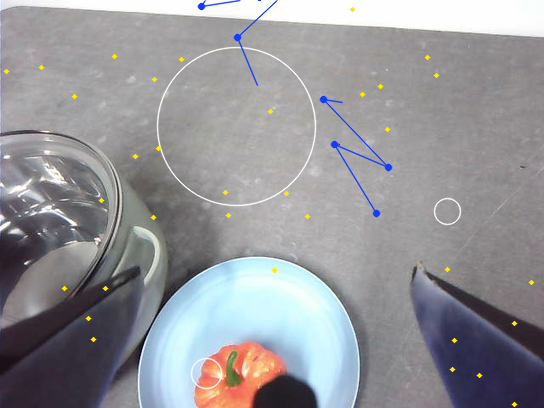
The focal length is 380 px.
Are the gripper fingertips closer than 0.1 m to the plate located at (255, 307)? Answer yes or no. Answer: No.
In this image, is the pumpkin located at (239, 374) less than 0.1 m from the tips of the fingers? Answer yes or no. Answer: No.
